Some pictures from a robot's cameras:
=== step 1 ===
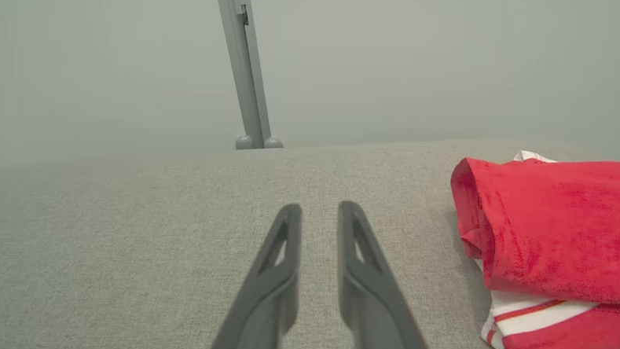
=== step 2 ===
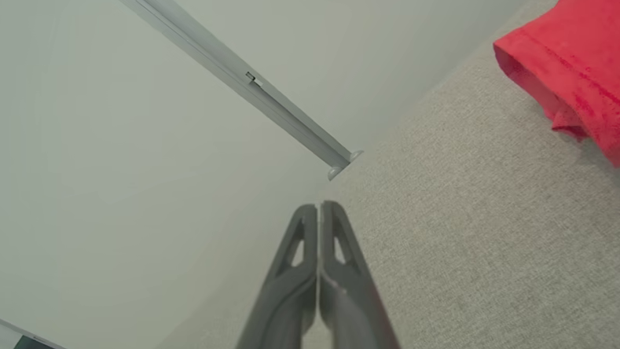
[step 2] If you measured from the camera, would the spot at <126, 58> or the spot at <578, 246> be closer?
spot at <578, 246>
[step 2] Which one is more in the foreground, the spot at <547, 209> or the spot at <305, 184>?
spot at <547, 209>
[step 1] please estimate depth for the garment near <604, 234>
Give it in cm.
24.4
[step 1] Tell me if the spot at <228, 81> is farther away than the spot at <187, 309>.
Yes.
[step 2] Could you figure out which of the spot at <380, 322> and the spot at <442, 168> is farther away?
spot at <442, 168>
